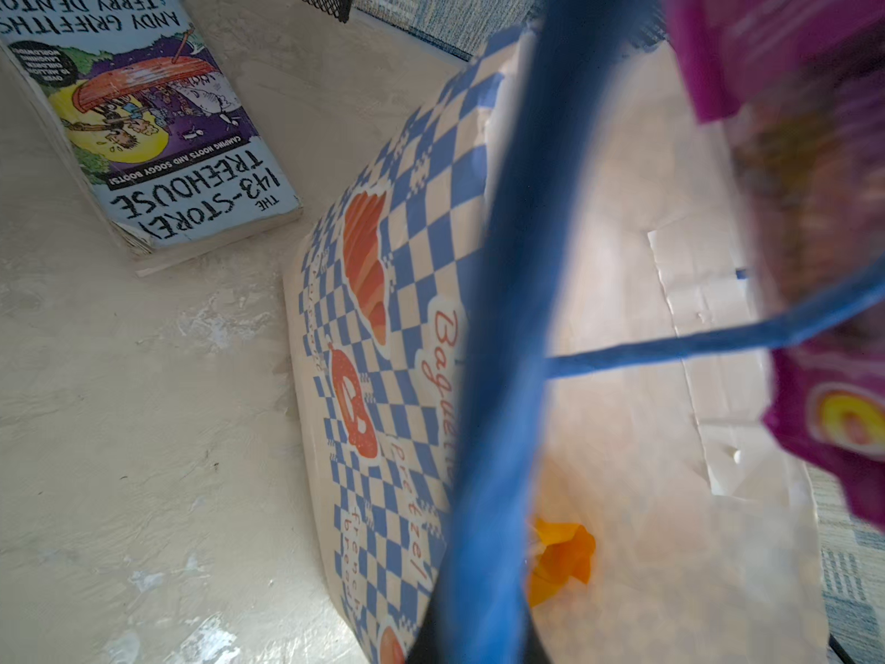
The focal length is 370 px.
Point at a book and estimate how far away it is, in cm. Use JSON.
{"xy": [134, 100], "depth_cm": 27.8}
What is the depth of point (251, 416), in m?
0.298
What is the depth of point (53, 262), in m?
0.256
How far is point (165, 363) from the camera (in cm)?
27.6
